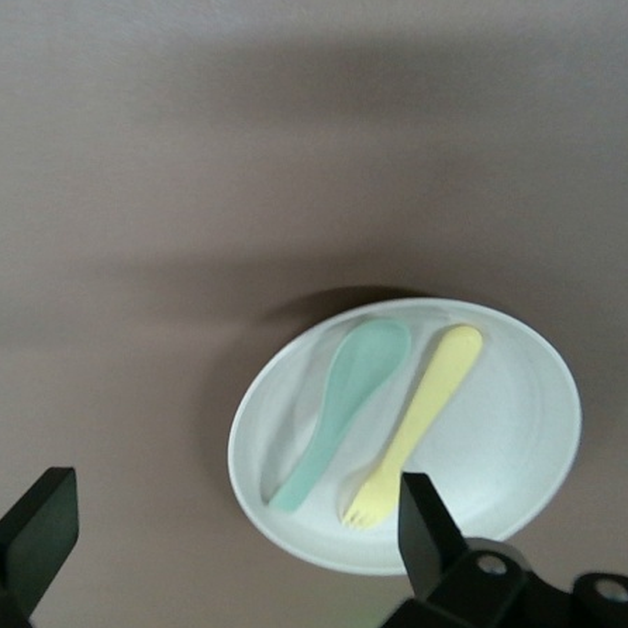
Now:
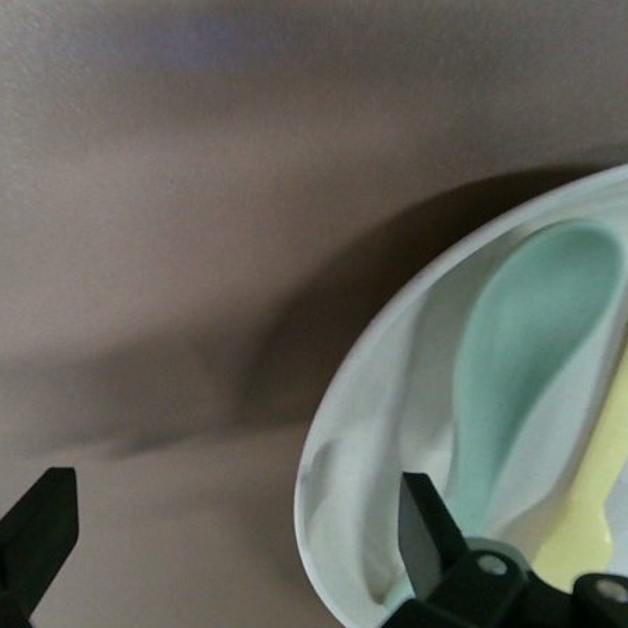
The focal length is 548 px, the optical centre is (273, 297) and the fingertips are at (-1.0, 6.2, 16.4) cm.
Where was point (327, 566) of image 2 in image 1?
[242, 475]
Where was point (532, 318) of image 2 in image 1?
[370, 359]
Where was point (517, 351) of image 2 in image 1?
[360, 374]
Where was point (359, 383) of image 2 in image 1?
[277, 374]
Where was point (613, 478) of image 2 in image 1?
[406, 455]
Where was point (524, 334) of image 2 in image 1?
[364, 366]
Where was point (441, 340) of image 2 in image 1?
[322, 360]
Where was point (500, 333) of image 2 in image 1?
[355, 363]
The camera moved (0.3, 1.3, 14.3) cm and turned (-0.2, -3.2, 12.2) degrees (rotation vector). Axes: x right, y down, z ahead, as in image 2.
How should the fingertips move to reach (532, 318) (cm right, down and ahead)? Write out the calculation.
Same point in image 1: (370, 359)
Lens distortion: small
Corrected for the turn = (370, 359) rotated by (0.2, 3.2, -12.2) degrees = (413, 332)
Parallax in x = 413 - 532 = -119 px
Pixels from centre = 413 - 273 = 140 px
Depth = (focal length * move right - pixels from centre * move ahead) / parallax = (548 * 0.3 - 140 * 14.3) / (-119) = (164.4 - 2002) / (-119) = -1837.6 / (-119) = 15.4 cm
Right of the camera = (x - centre x) * depth / focal length = (532 - 273) * 15.4 / 548 = 7.3 cm
Down from the camera = (y - centre y) * depth / focal length = (318 - 297) * 15.4 / 548 = 0.6 cm
Offset = (right, down, depth) - fingertips = (7.3, 0.6, 15.4) - (-1.0, 6.2, 16.4) = (8.3, -5.6, -1.0) cm
Is that point where the fingertips would close? no
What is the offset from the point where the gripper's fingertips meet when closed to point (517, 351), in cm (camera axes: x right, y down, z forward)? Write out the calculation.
Same point in image 1: (360, 374)
Lens distortion: small
Corrected for the turn = (360, 374) rotated by (0.2, 3.2, -12.2) degrees = (406, 349)
Parallax in x = 406 - 517 = -111 px
Pixels from centre = 406 - 273 = 133 px
Depth = (focal length * move right - pixels from centre * move ahead) / parallax = (548 * 0.3 - 133 * 14.3) / (-111) = (164.4 - 1901.9) / (-111) = -1737.5 / (-111) = 15.7 cm
Right of the camera = (x - centre x) * depth / focal length = (517 - 273) * 15.7 / 548 = 7.0 cm
Down from the camera = (y - centre y) * depth / focal length = (351 - 297) * 15.7 / 548 = 1.5 cm
Offset = (right, down, depth) - fingertips = (7.0, 1.5, 15.7) - (-1.0, 6.2, 16.4) = (8.0, -4.7, -0.7) cm
Is that point where the fingertips would close? no
